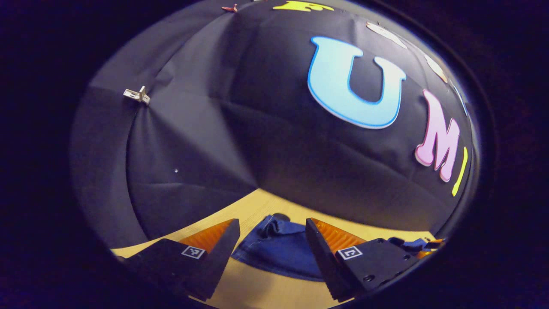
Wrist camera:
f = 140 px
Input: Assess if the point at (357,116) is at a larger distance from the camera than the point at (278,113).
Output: no
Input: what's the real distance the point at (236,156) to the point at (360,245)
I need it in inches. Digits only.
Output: 17.0
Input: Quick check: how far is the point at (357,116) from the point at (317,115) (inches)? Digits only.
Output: 4.3
